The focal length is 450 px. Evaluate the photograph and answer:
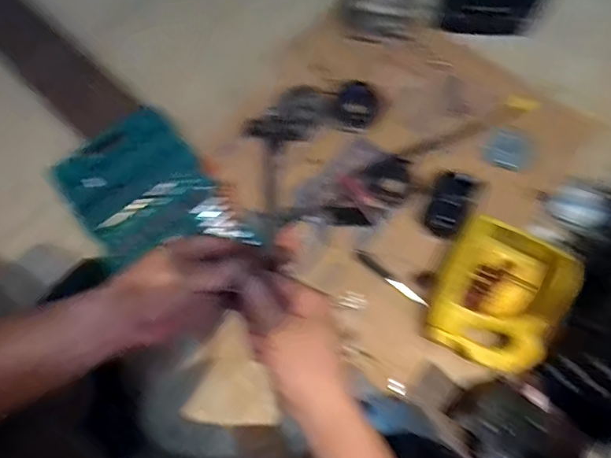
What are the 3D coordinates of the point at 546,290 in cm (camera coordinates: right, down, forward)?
(38.8, 10.0, 76.1)

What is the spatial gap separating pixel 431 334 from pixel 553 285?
0.206 meters

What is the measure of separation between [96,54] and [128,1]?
26.6 cm

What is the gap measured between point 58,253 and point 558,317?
846mm

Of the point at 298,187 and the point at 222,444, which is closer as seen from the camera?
the point at 222,444

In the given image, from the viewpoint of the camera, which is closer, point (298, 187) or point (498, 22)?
point (298, 187)

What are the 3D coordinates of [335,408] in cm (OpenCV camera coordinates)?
(2.2, 13.2, 33.1)

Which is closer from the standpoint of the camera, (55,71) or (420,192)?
(420,192)

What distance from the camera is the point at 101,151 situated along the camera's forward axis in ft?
2.731

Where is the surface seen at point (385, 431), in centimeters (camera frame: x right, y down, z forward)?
(13.0, 33.3, 75.0)

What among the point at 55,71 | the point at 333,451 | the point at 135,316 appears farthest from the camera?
the point at 55,71

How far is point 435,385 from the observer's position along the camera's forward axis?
78.4 centimetres

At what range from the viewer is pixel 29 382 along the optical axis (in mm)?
317

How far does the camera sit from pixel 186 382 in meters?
0.715

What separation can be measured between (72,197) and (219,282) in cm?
55.7

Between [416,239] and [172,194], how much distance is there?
0.459 meters

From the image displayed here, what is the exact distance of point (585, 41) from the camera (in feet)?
3.647

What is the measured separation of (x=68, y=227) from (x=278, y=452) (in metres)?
0.526

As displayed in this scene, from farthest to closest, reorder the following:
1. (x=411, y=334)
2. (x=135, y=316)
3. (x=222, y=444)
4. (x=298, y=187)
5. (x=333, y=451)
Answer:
(x=298, y=187) → (x=411, y=334) → (x=222, y=444) → (x=135, y=316) → (x=333, y=451)

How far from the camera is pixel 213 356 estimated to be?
73.1 centimetres

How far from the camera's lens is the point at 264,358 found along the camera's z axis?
343 mm

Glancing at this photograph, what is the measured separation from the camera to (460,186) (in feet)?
2.754

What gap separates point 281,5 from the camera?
1092 mm
